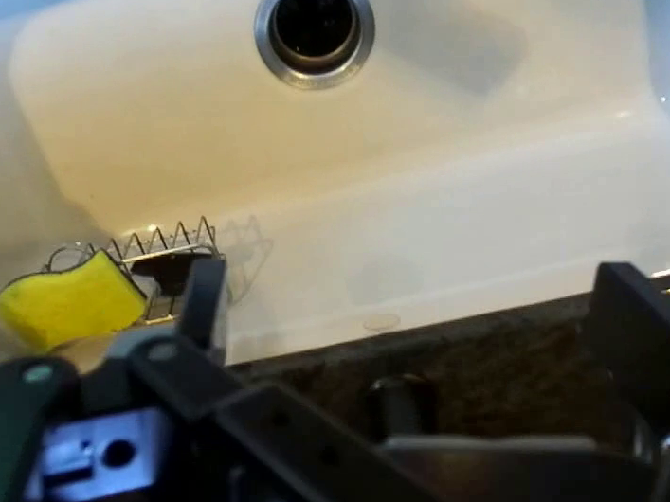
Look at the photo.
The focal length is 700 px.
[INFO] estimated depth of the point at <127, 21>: 64 centimetres.
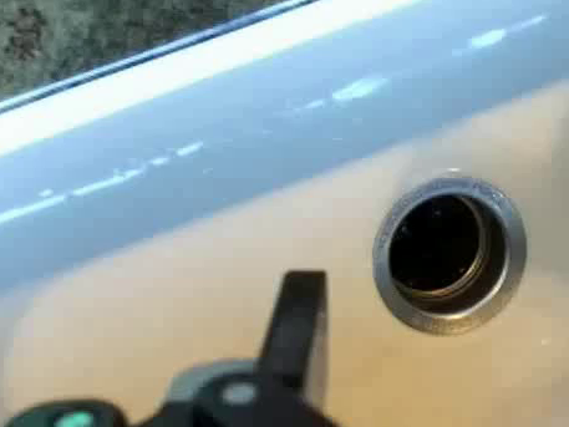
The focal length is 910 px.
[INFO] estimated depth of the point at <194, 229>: 60 centimetres.
